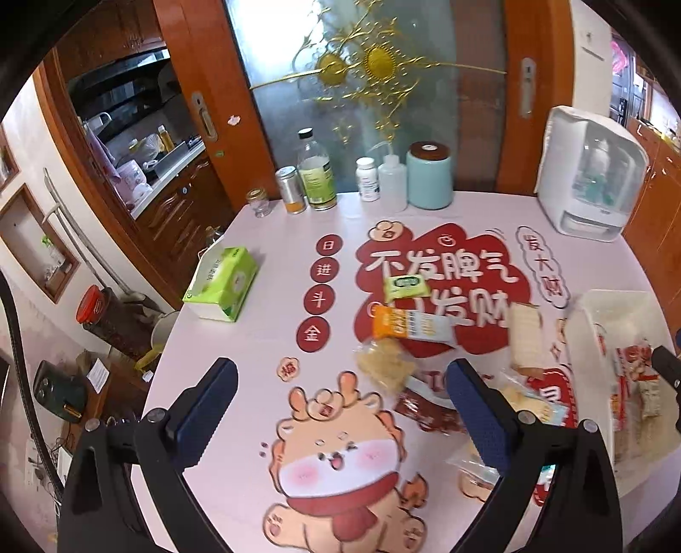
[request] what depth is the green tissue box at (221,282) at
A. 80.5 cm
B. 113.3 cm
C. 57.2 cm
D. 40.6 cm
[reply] D. 40.6 cm
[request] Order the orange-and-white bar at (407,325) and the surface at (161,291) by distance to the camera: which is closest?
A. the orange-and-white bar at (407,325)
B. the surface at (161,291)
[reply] A. the orange-and-white bar at (407,325)
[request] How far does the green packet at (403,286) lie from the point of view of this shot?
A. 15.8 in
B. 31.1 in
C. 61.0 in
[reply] A. 15.8 in
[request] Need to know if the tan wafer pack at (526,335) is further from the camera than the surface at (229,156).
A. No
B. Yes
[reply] A. No
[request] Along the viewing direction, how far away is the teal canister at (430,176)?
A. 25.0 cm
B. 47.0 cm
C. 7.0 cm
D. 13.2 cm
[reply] B. 47.0 cm
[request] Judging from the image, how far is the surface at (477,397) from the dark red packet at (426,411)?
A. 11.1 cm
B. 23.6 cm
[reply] B. 23.6 cm
